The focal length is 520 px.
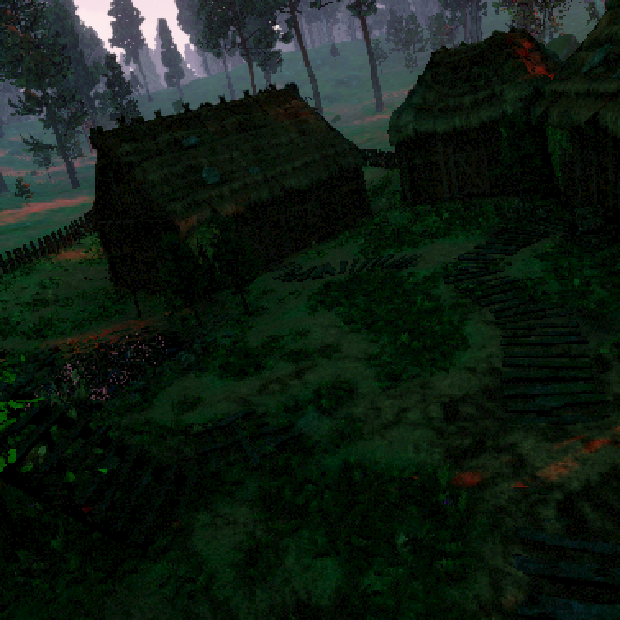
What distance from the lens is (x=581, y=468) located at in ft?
25.5

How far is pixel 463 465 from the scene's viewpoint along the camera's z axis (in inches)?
333

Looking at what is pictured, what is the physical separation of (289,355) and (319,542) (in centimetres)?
644

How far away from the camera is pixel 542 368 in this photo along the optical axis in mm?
10656

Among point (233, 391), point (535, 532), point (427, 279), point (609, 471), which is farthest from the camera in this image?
point (427, 279)

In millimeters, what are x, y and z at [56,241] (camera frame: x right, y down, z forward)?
(-16935, -4536, 33091)

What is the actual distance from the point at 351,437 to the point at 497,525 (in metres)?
3.10

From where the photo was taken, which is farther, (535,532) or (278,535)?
(278,535)

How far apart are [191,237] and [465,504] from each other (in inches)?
682

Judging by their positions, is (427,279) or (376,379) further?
(427,279)

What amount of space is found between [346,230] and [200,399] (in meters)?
17.2

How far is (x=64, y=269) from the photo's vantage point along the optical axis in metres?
30.5

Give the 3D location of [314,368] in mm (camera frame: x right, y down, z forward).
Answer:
(38, 1359, 12544)

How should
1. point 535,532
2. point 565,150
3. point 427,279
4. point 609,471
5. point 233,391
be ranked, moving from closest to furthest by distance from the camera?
point 535,532, point 609,471, point 233,391, point 427,279, point 565,150

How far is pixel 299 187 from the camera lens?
25.6m

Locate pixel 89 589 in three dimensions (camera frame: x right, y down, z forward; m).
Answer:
(-3.07, 3.87, 7.11)

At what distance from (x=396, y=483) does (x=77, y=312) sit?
795 inches

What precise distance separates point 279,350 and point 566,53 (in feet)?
185

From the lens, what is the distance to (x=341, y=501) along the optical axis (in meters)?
8.02

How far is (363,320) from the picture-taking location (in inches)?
581

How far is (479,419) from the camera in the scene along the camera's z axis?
31.2 ft

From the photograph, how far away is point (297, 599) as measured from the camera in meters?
6.70

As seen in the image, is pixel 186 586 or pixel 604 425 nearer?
pixel 186 586
